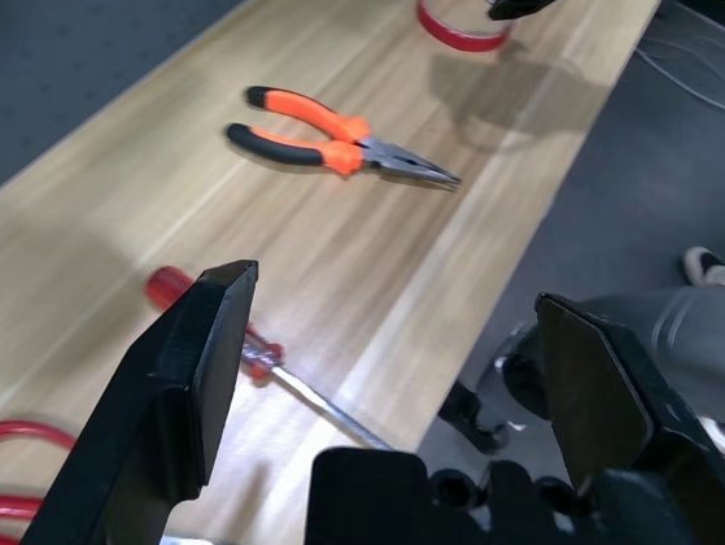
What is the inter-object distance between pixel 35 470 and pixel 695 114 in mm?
1593

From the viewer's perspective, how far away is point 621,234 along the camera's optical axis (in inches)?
44.27

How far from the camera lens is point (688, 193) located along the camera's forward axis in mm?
1200

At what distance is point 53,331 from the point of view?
0.942ft

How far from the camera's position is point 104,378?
0.277 m

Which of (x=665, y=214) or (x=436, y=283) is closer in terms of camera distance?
(x=436, y=283)

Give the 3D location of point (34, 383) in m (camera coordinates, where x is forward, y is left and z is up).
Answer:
(0.273, 0.178, -0.060)

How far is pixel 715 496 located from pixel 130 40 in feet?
1.205

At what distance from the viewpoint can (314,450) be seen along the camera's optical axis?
26.5 cm

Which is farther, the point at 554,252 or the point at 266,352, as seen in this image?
the point at 554,252

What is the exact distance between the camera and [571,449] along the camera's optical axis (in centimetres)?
10.0

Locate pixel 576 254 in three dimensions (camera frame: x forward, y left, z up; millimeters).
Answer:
(1087, -457, 36)

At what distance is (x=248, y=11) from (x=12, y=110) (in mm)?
212

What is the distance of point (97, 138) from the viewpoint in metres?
0.338

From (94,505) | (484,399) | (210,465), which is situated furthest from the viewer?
(484,399)

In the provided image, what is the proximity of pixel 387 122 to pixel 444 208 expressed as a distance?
85 mm

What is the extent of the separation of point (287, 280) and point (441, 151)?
0.152 metres

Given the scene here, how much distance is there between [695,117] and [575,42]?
3.744ft

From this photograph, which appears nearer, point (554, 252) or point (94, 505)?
point (94, 505)

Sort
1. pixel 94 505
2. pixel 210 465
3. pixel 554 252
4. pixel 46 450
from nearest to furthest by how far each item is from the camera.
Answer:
1. pixel 94 505
2. pixel 210 465
3. pixel 46 450
4. pixel 554 252

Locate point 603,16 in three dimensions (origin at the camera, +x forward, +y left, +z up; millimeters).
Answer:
(469, -225, 240)

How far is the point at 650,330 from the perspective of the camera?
0.424 metres

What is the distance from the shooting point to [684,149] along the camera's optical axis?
1269 millimetres
